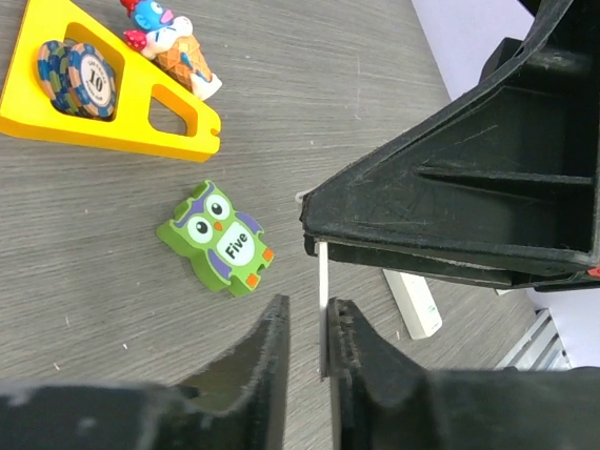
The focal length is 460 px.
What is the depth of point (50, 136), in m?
0.24
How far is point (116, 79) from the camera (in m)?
0.28
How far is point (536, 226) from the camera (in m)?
0.13
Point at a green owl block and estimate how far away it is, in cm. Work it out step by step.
Location: (214, 236)
Opposite edges: (181, 204), (259, 282)
Size in the image = sqrt((259 - 181)^2 + (282 - 204)^2) = 110 px
Real size: about 7.0 cm
Distance from the camera = focal length * real size / size in the image = 460 * 7.0 / 110 = 29.3 cm
